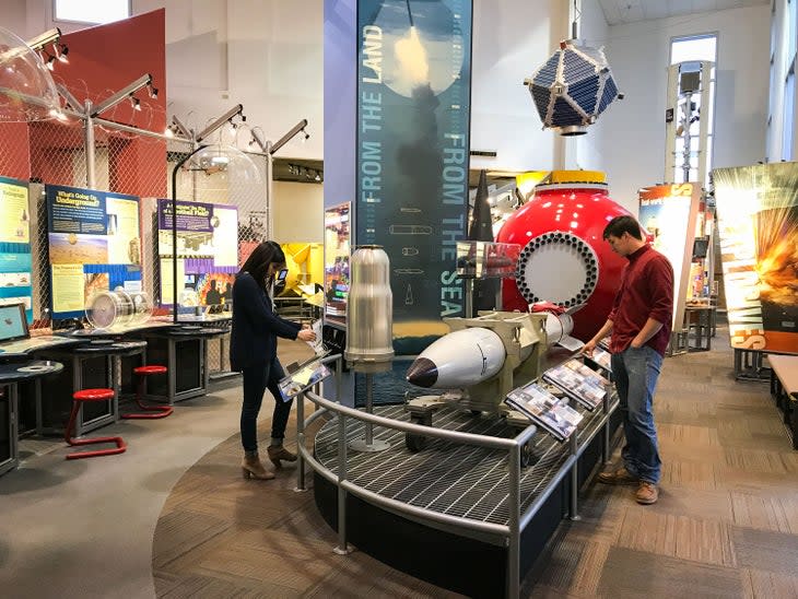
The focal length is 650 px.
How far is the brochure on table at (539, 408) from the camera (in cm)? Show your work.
Edges: (515, 389), (575, 431)
Actual span ≈ 34.3 cm
Span in pixels = √((575 - 515)² + (431 - 389)²) = 73 px
Distance = focal length × actual span / span in pixels = 650 × 34.3 / 73 = 305.4 cm
